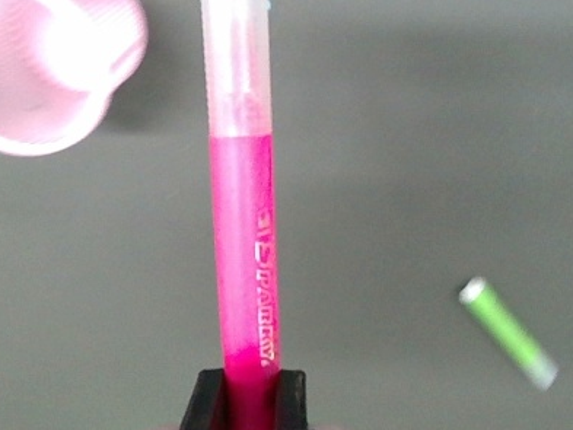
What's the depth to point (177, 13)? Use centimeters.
35.6
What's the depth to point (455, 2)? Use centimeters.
35.0
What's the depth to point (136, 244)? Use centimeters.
44.2
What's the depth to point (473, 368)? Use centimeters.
50.2
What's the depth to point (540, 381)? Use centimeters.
50.8
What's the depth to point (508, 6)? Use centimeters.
35.1
